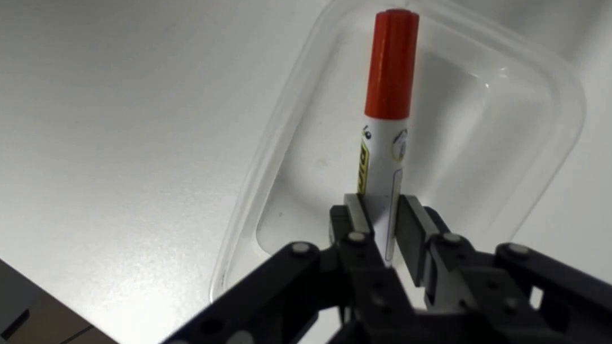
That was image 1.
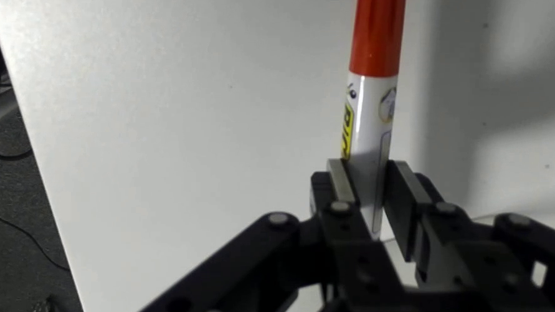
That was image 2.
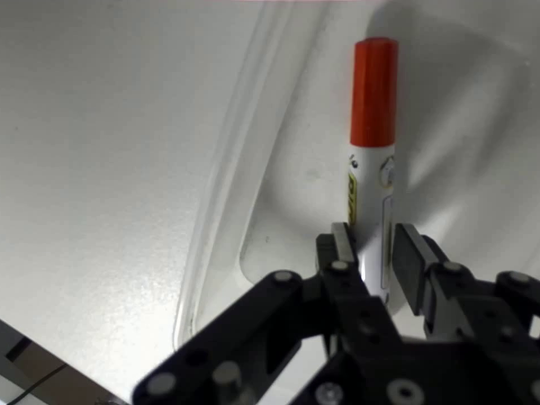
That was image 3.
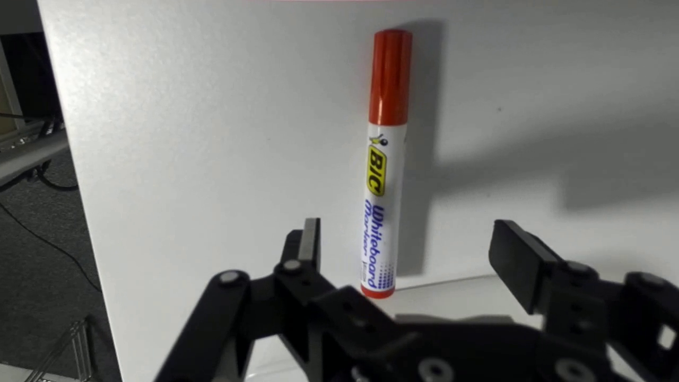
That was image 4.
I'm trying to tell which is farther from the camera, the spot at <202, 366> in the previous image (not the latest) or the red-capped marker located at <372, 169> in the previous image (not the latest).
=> The red-capped marker located at <372, 169> in the previous image (not the latest).
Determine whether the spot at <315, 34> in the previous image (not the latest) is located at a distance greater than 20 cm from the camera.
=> No.
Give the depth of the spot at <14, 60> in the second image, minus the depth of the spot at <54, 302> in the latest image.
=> -135.5 cm.
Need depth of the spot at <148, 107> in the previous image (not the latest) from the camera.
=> About 17.6 cm.
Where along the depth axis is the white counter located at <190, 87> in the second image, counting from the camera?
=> About 21.1 cm.
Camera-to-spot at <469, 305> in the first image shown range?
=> About 10.0 cm.
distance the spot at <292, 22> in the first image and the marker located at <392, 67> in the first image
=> About 7.2 cm.
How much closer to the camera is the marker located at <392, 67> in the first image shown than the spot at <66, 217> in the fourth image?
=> 121.2 cm.
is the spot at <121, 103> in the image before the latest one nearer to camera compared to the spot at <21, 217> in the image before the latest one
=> Yes.
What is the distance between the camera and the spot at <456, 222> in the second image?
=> About 12.5 cm.
